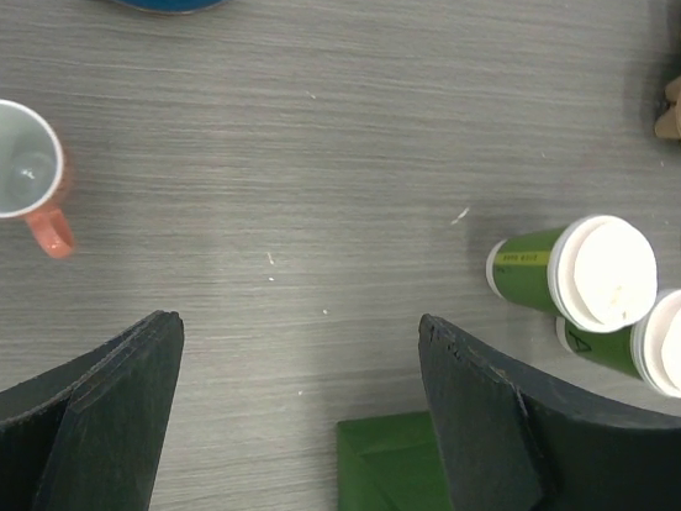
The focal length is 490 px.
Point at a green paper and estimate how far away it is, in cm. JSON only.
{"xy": [395, 501], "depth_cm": 31.1}
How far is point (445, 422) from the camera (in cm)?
12.0
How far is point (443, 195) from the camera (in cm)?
45.2
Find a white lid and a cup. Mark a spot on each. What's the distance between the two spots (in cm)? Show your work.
White lid: pixel (617, 263), depth ≈ 35.9 cm
Cup: pixel (586, 270), depth ≈ 35.2 cm
Gap in the image plane ≈ 2.8 cm
Depth gap = 35.9 - 35.2 = 0.7 cm
Distance = sqrt(gap in the image plane^2 + depth gap^2) = sqrt(2.8^2 + 0.7^2) = 2.9 cm
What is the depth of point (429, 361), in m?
0.134
